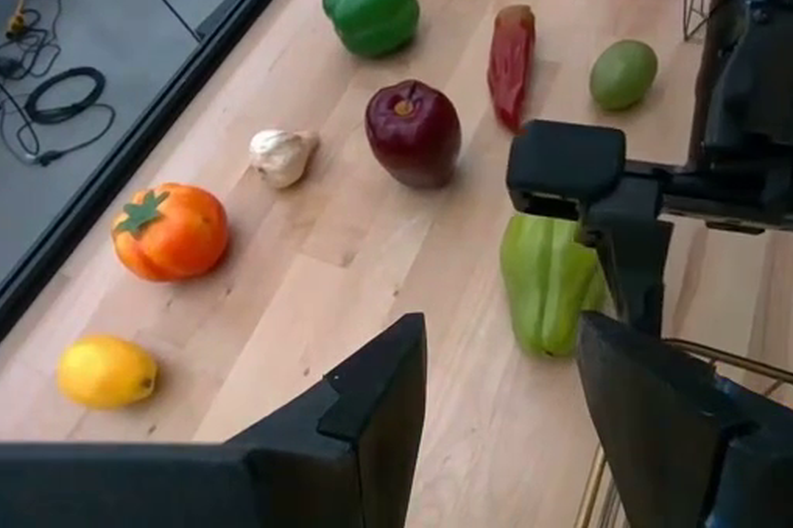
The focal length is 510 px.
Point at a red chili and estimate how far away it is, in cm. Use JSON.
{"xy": [514, 36], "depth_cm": 44.0}
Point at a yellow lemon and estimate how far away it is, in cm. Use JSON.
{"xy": [106, 374], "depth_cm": 33.9}
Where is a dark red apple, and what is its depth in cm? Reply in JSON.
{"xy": [410, 120], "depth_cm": 35.7}
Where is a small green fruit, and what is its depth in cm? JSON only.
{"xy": [625, 69], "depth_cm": 39.7}
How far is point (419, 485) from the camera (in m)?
0.32
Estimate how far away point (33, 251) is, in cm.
43.2
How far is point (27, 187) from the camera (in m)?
1.73
